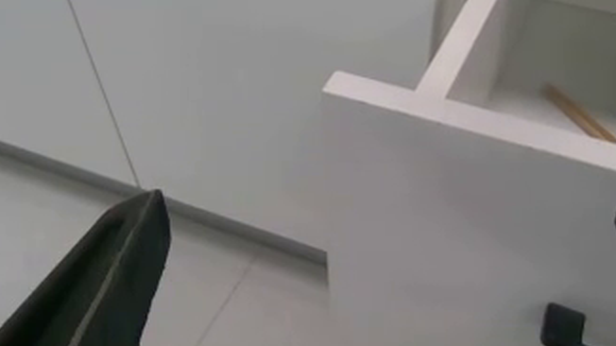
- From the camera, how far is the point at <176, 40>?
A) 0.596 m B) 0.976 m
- A
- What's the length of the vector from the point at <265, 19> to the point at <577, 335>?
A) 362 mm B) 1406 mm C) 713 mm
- A
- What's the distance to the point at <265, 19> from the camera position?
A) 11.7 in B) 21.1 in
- B
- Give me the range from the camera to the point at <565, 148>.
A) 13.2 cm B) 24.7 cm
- B
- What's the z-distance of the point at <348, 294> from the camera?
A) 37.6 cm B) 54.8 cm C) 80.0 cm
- A
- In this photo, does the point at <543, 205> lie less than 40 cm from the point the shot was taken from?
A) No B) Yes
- B
